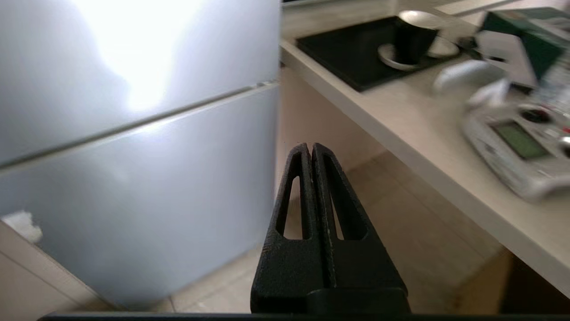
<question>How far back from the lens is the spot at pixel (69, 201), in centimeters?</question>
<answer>59.4 cm or so.</answer>
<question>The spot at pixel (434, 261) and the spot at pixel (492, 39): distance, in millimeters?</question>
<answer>The distance is about 1013 mm.</answer>
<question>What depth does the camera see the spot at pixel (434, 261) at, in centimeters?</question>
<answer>I'd estimate 131.5 cm.</answer>
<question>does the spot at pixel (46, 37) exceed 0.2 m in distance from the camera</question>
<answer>yes</answer>
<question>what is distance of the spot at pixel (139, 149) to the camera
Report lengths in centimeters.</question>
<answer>Its depth is about 61.1 cm.</answer>
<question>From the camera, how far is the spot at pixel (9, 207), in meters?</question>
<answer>Somewhere near 0.532 m.</answer>
